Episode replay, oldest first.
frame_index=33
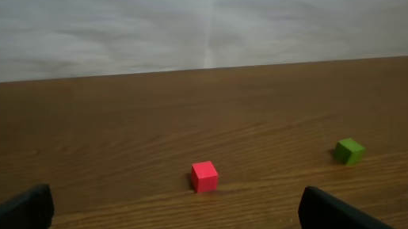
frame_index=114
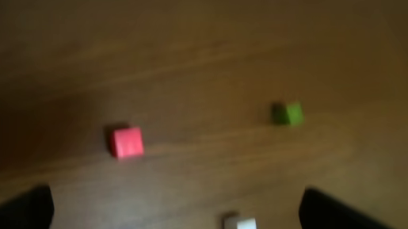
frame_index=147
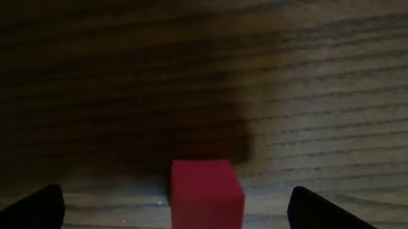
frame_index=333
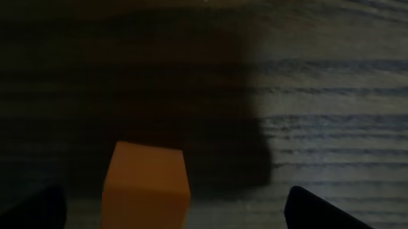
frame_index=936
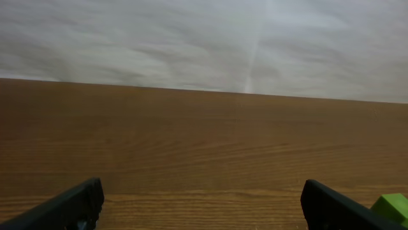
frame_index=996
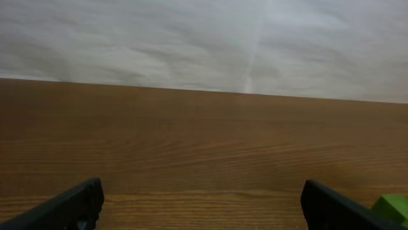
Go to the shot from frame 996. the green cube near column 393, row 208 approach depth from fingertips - 87 mm
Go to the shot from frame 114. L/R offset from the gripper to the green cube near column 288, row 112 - Right: 141 mm
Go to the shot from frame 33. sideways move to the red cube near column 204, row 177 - Right: 27 mm
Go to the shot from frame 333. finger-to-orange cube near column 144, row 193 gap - 23 mm
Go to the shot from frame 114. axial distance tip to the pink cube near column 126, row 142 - 134 mm
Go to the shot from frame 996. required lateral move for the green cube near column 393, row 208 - Right
